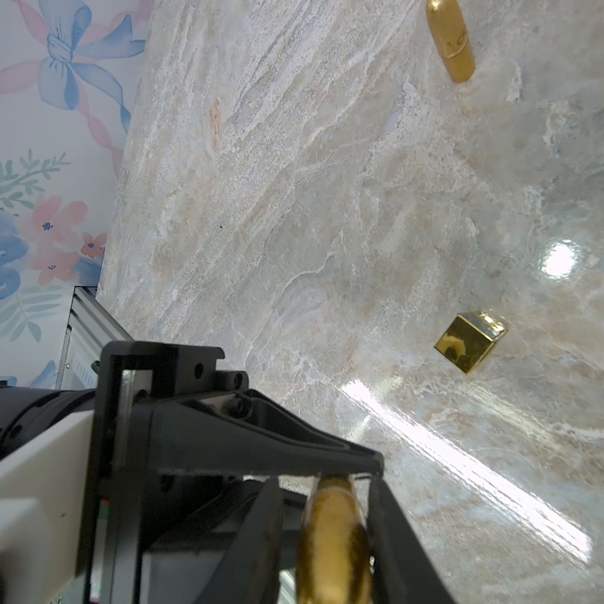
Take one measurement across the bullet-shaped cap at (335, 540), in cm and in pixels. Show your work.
True size ≈ 1.4 cm
Opposite edges: (301, 540), (367, 540)
Apparent size = 367 − 301 = 66 px
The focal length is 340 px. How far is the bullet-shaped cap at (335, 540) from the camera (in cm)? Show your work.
Distance from the camera = focal length × true size / apparent size = 340 × 1.4 / 66 = 7.2 cm
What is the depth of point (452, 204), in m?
0.26
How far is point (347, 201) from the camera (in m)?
0.31
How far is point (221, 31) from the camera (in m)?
0.40
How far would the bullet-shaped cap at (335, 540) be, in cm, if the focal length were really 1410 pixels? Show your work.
Distance from the camera = focal length × true size / apparent size = 1410 × 1.4 / 66 = 29.9 cm
